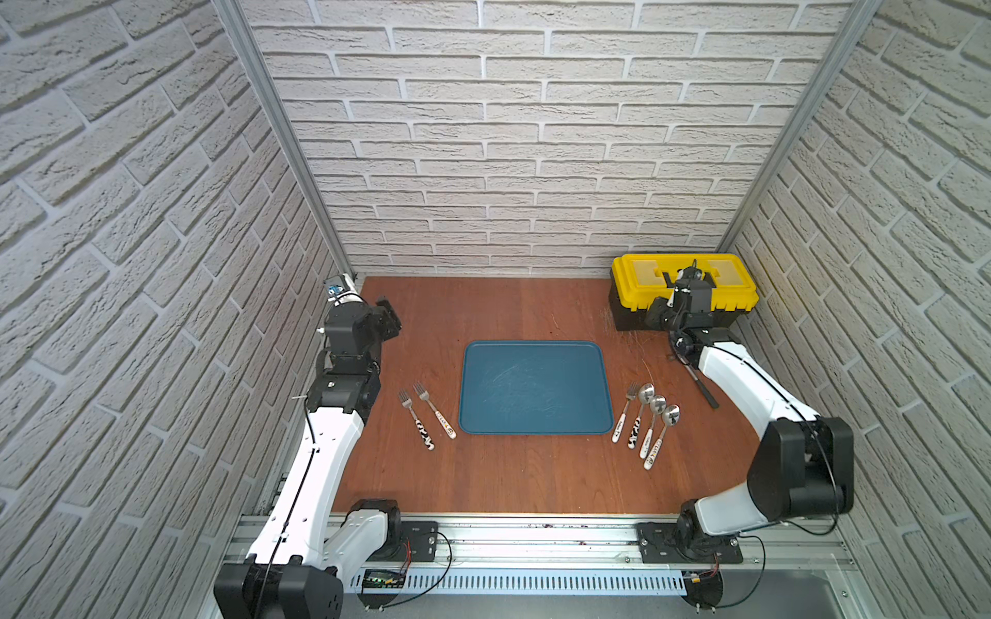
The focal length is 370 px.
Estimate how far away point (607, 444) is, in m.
0.888
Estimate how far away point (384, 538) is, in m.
0.641
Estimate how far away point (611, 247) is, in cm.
117.9
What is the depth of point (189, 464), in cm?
64.9
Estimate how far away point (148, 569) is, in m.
0.578
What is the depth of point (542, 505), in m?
0.807
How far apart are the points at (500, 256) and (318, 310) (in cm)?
56.8
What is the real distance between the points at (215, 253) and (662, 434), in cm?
101.9
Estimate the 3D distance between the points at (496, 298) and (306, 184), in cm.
60.3
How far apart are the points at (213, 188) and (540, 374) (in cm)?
79.7
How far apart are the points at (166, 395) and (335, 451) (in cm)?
35.8
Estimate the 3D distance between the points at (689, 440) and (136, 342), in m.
1.069
